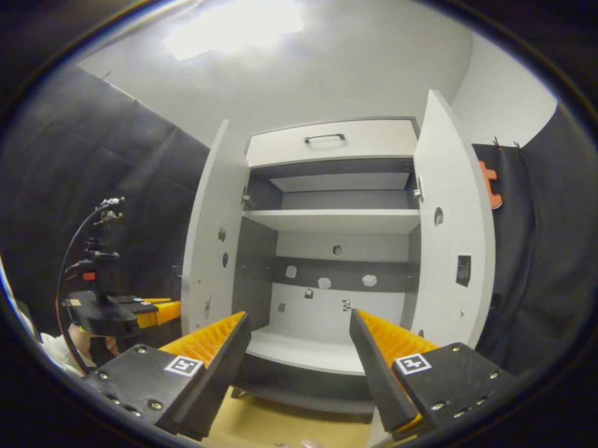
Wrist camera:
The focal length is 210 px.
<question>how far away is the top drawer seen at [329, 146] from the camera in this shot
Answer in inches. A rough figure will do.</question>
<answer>20 inches from the camera.</answer>
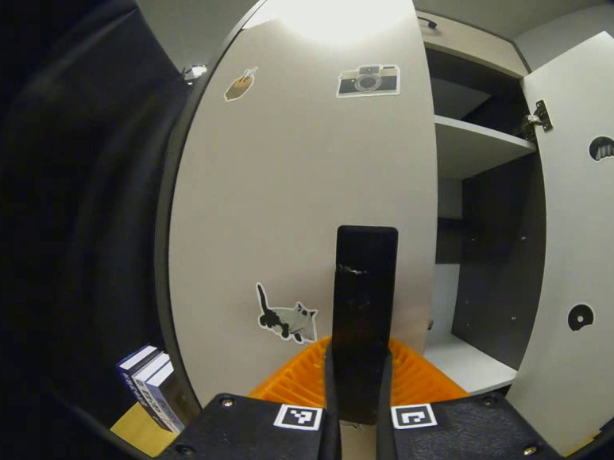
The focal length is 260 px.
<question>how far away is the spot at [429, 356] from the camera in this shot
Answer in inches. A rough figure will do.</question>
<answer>17 inches from the camera.</answer>
